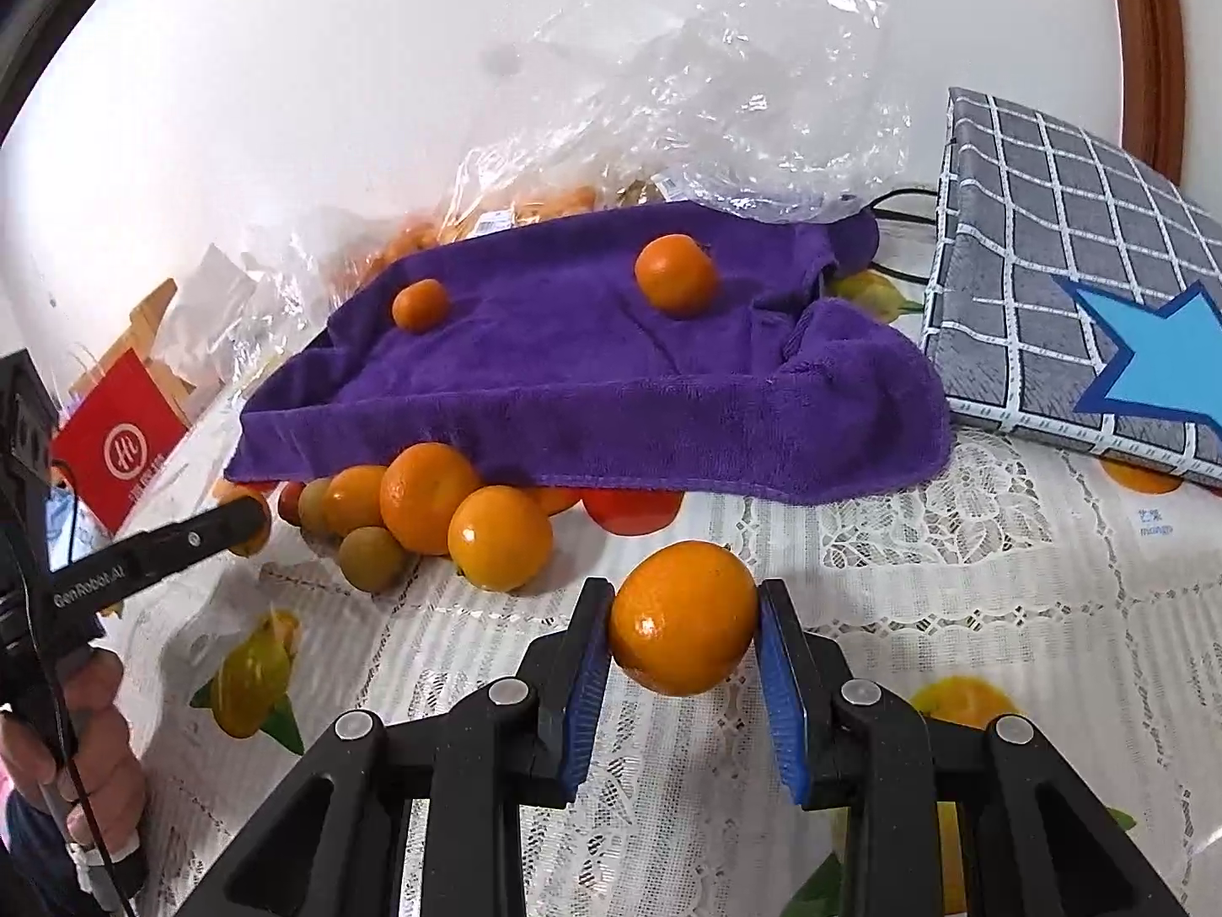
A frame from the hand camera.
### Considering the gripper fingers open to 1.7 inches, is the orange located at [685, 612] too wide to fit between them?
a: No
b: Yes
a

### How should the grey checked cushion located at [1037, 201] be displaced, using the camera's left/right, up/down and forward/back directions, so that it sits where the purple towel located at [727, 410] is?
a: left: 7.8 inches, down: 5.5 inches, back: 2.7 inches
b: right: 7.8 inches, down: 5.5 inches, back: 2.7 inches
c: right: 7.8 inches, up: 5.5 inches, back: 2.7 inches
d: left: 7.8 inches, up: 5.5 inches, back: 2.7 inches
a

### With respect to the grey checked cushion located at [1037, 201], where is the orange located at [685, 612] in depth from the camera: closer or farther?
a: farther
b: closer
b

